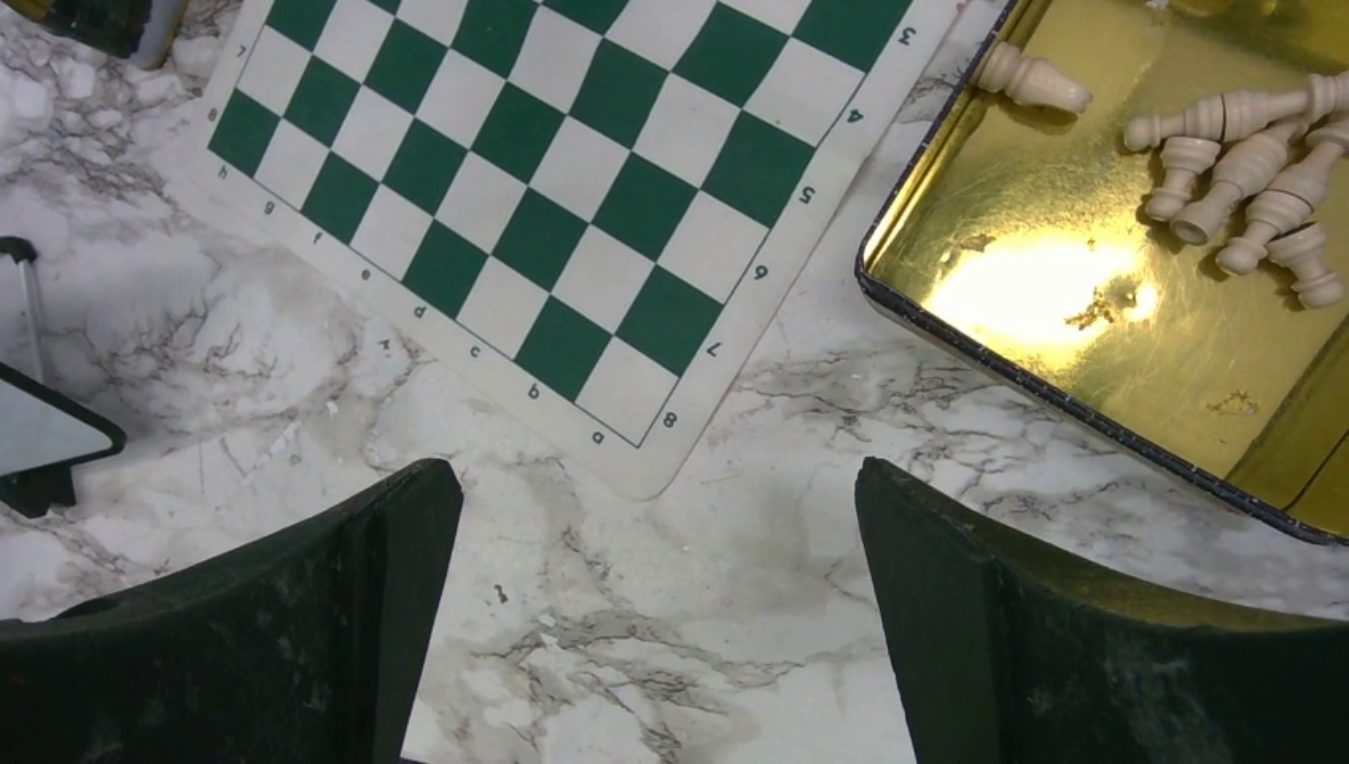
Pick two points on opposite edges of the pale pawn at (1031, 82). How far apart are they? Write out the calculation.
Real span ≈ 4.0 cm
Opposite edges: (983, 60), (1086, 107)
Apparent span = √((1086 - 983)² + (107 - 60)²) = 113 px
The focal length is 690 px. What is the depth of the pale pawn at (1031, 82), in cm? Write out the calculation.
Depth = focal length × real span / apparent span = 690 × 4.0 / 113 = 24.4 cm
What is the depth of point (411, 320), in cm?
34.2
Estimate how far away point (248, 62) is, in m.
0.369
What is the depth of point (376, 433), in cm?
35.1
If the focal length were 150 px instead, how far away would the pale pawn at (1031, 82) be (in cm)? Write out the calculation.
Depth = focal length × real span / apparent span = 150 × 4.0 / 113 = 5.3 cm
